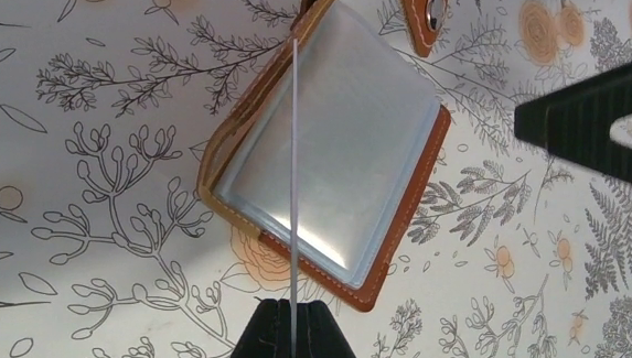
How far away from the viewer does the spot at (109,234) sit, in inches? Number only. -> 5.7
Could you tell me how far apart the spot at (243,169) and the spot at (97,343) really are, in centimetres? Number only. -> 6.9
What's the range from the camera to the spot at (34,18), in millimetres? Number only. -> 135
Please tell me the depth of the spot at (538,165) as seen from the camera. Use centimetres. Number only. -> 28.0
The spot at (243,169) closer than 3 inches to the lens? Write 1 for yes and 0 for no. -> 0
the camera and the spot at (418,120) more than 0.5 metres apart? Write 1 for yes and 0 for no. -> 0
